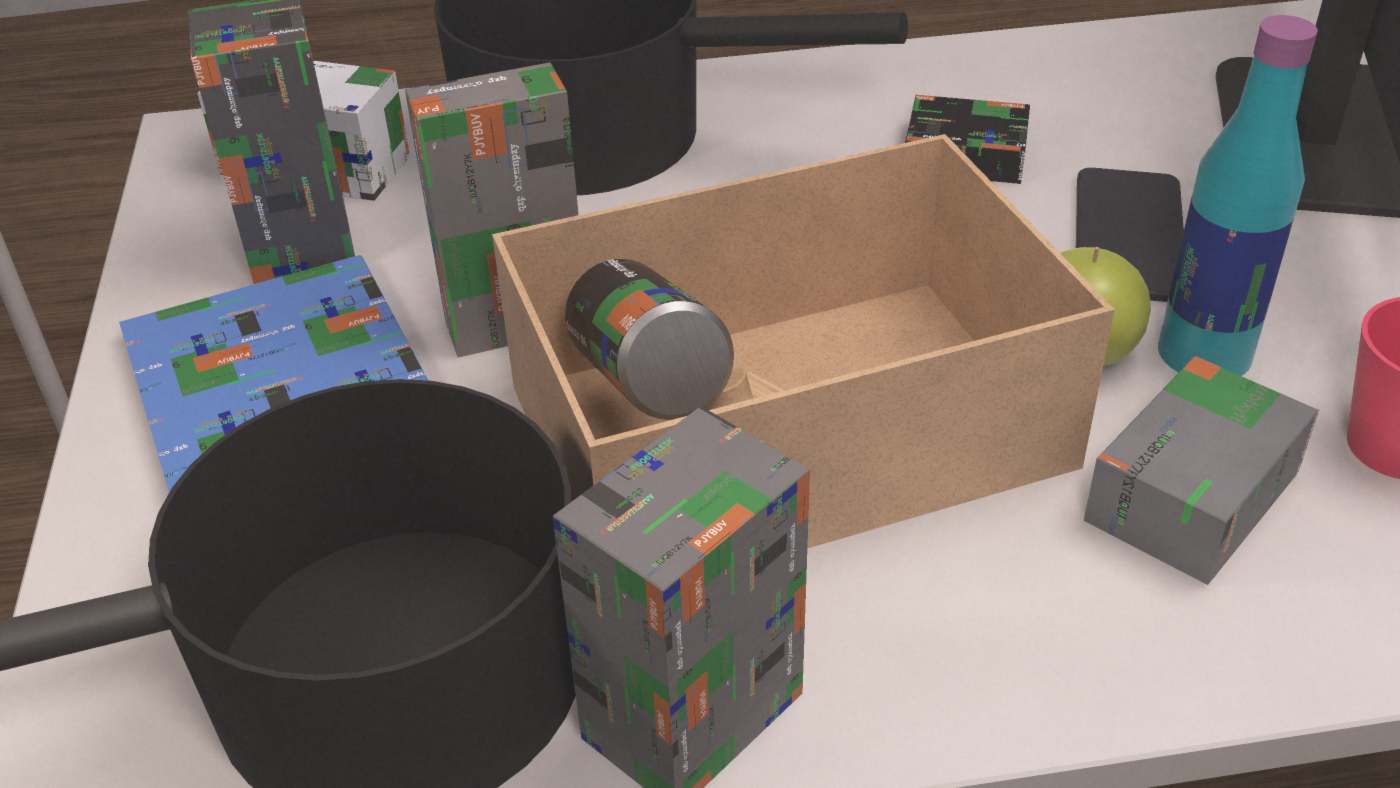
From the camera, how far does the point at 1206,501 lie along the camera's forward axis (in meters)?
0.784

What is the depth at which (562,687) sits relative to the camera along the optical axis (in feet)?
2.403

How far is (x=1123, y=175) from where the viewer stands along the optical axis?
1106 mm

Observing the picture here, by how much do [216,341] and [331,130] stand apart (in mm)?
205

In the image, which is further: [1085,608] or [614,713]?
[1085,608]

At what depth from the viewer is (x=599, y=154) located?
3.602ft

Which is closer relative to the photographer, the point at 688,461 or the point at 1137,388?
the point at 688,461

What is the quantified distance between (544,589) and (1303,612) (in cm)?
41.5

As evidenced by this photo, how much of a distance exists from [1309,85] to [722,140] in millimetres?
454

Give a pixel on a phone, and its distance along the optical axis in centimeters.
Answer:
[1133,221], 106.0 centimeters

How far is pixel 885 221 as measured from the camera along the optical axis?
0.967 metres

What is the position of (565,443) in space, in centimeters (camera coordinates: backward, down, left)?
(-79.9, 2.7, 7.3)

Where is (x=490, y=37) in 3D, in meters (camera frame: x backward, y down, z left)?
(-1.206, -0.294, 0.173)

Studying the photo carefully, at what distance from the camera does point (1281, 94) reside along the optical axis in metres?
0.818

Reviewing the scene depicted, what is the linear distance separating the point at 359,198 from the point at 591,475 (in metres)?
0.472

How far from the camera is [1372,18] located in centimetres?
105.9

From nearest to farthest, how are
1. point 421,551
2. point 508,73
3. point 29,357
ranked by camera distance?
point 421,551 → point 508,73 → point 29,357

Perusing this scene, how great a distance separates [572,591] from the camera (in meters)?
0.659
